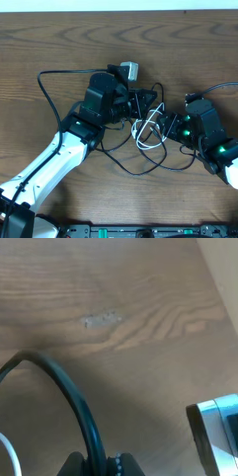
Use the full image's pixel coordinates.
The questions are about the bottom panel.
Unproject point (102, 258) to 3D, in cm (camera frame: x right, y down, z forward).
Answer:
(-2.6, -14.7, 47.9)

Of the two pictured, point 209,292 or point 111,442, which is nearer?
point 111,442

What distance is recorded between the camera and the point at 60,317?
1.220 feet

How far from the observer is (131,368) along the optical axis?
0.442 metres

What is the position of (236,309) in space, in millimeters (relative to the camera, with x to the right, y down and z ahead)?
(293, -119, 819)

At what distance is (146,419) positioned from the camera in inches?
16.92

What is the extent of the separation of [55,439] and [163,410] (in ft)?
0.658

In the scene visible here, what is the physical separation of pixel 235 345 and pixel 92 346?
50.4cm

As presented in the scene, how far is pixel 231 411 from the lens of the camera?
0.513ft

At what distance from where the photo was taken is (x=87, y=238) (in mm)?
466

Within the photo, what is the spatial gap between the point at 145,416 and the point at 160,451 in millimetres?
51

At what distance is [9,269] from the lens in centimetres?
33.6

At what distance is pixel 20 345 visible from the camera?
315 millimetres

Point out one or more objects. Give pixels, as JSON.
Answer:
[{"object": "black cable", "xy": [25, 358]}]

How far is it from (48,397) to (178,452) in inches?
9.02

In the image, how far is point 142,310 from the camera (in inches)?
20.32

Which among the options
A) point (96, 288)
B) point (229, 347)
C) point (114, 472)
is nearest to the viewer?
point (114, 472)

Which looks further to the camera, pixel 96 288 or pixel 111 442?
pixel 96 288
